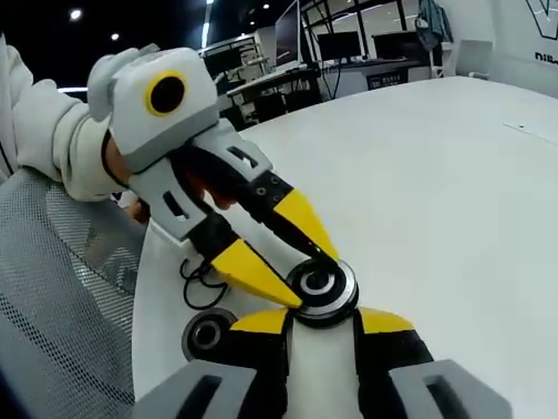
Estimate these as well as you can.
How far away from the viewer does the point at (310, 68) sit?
~0.667 metres

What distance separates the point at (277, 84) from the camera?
~0.710 metres

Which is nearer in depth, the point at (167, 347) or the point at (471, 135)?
The point at (167, 347)

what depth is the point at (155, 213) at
~0.130 metres

